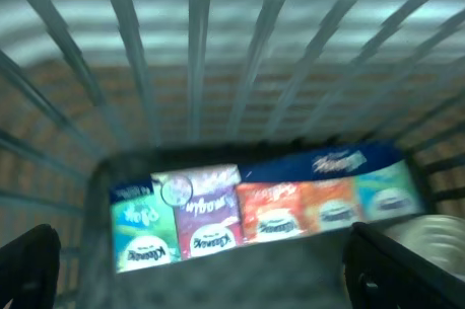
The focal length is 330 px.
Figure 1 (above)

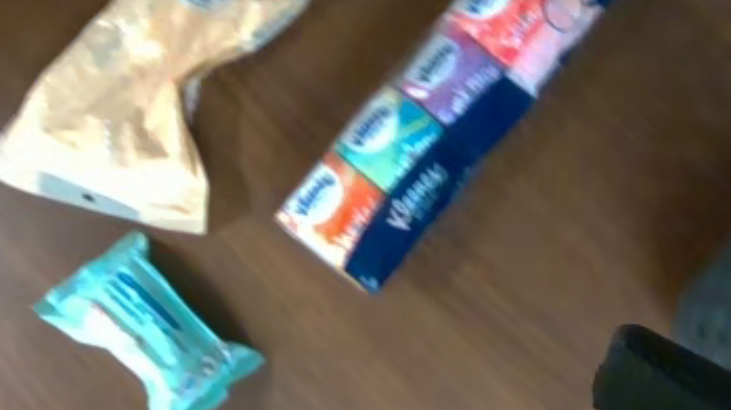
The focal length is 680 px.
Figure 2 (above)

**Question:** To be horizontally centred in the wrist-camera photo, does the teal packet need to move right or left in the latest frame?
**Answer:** Right

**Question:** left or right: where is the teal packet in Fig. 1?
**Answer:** Left

